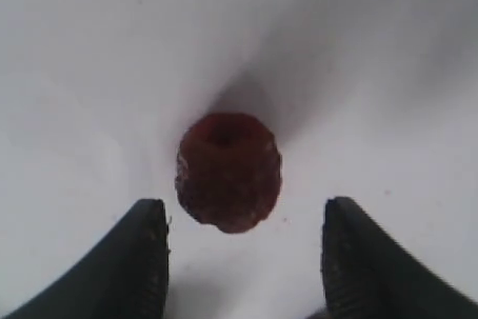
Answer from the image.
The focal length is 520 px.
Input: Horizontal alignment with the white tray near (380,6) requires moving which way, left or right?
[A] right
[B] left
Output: [A]
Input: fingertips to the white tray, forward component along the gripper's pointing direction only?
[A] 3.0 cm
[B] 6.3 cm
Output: [A]
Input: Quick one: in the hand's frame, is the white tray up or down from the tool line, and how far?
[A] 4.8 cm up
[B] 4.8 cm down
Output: [A]
